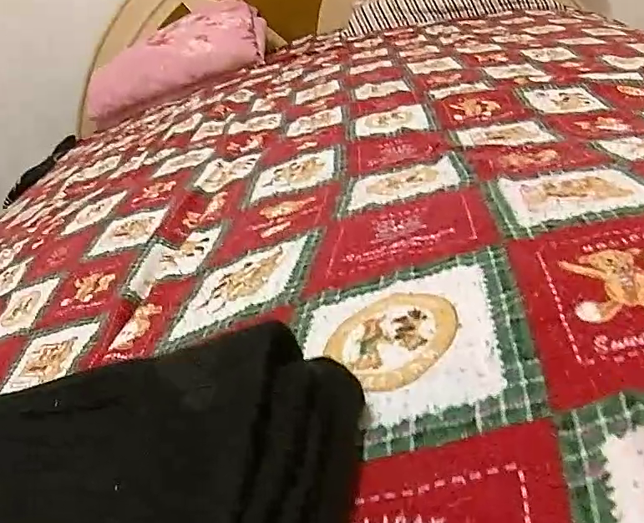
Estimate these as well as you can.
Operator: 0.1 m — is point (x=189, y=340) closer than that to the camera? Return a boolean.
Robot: false
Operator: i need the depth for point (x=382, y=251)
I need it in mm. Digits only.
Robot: 246
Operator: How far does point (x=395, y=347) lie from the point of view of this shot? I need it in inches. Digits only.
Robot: 6.8
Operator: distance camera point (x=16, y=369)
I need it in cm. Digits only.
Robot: 33.9
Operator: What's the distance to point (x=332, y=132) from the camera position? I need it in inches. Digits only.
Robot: 21.1
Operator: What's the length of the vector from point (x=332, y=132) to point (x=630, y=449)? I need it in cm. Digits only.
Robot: 47.2
